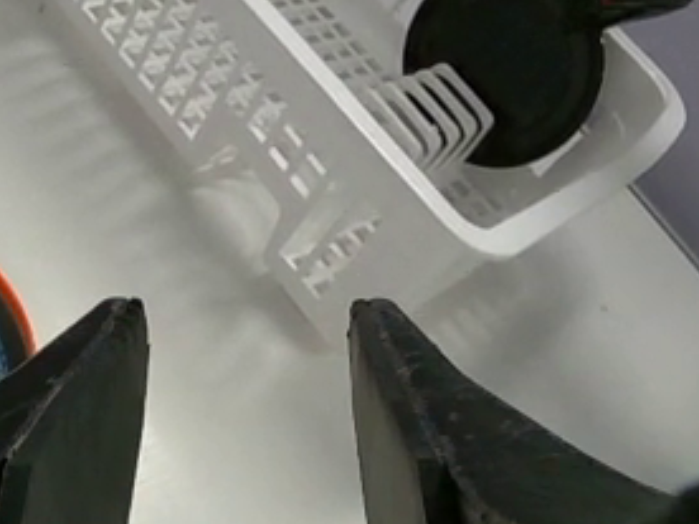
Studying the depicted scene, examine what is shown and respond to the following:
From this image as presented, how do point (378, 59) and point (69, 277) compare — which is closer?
point (69, 277)

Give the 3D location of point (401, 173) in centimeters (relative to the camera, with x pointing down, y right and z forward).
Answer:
(-4.2, 2.4, 46.5)

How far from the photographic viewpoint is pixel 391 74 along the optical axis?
764 millimetres

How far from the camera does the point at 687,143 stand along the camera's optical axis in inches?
34.87

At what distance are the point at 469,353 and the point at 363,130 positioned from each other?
213 mm

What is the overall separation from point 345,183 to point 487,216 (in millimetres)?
225

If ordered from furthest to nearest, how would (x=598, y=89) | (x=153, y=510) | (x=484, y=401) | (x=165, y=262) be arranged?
(x=598, y=89)
(x=165, y=262)
(x=153, y=510)
(x=484, y=401)

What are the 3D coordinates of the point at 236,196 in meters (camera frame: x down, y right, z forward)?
(-0.041, -0.069, 0.602)

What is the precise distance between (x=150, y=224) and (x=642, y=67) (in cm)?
33.9

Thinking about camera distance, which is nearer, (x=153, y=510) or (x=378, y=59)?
(x=153, y=510)

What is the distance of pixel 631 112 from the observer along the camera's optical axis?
2.186 feet

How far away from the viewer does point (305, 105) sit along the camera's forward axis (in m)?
0.468

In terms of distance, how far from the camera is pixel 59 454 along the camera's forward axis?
0.301 feet

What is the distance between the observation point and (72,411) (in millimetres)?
98

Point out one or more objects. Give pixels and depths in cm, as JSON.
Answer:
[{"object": "black plate", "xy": [505, 54], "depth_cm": 68.6}]

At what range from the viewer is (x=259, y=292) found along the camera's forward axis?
56.4 centimetres

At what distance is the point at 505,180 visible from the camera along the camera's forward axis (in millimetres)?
701

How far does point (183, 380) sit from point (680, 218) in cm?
56.6
